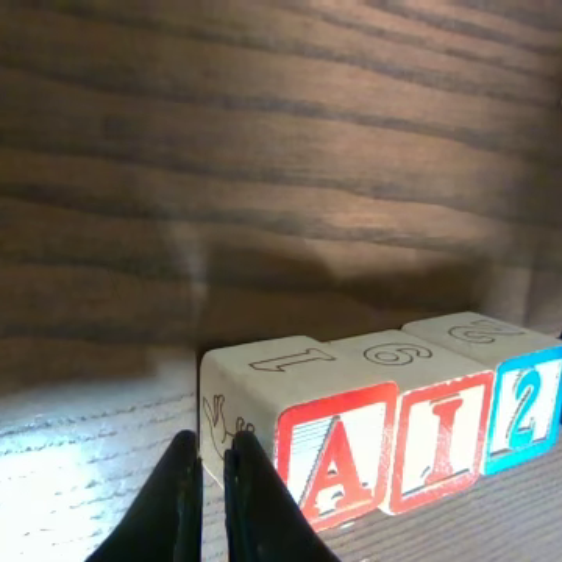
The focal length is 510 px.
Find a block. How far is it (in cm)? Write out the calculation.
Location: (526, 356)
Opposite edges: (473, 312), (549, 448)
Span in pixels = √((549 - 473)² + (448 - 312)²) = 156 px
Actual span ≈ 3.9 cm
Depth = focal length · actual span / span in pixels = 510 · 3.9 / 156 = 12.8 cm
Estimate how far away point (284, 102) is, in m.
0.11
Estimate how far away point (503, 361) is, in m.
0.12
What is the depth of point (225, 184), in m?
0.11
